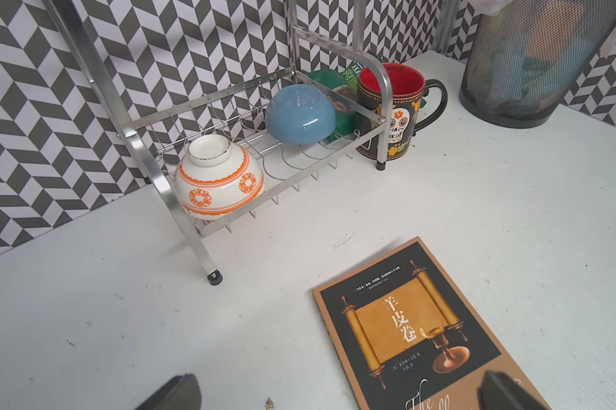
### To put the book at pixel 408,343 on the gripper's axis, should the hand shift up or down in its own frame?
Go down.

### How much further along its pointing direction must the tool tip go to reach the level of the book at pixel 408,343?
Roughly 6.0 inches.

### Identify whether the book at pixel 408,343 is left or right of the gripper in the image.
I'm going with right.

